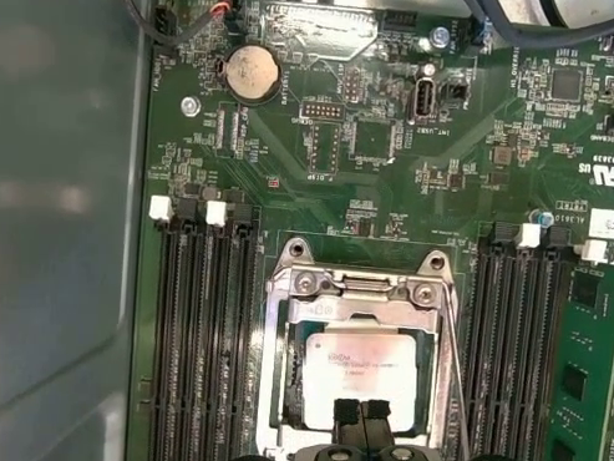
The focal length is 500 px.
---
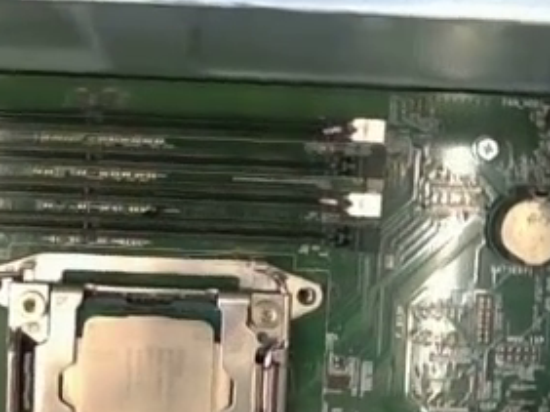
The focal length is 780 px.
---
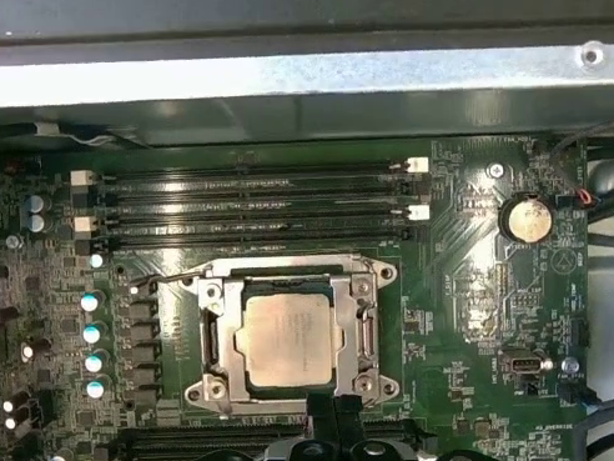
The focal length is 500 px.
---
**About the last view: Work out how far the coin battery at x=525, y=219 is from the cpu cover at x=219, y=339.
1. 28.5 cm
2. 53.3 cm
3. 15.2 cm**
3. 15.2 cm

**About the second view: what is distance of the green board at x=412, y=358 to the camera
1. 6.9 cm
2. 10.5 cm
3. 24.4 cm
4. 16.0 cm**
3. 24.4 cm

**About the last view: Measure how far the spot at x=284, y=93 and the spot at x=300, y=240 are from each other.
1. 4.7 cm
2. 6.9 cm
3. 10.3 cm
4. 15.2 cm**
4. 15.2 cm

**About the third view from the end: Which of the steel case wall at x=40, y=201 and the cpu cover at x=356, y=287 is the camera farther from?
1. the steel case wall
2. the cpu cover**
2. the cpu cover

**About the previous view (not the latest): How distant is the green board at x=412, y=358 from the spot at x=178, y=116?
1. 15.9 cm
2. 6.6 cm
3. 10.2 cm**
3. 10.2 cm

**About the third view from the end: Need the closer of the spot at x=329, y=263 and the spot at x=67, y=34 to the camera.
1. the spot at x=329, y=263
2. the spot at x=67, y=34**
2. the spot at x=67, y=34

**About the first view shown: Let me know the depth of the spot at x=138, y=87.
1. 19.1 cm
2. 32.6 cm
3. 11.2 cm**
1. 19.1 cm

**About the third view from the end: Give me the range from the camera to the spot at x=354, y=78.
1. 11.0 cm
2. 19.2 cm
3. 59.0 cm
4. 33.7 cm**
2. 19.2 cm

